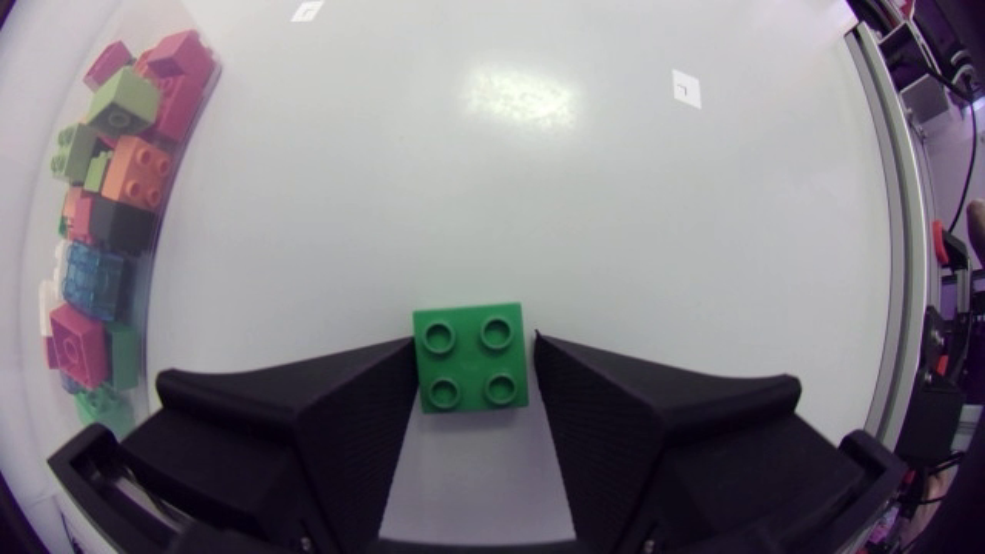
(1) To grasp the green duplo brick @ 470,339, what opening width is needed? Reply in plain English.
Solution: Around 3.1 cm, I'd say.
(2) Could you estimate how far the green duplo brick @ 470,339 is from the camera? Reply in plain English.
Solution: It's 9.9 cm away.
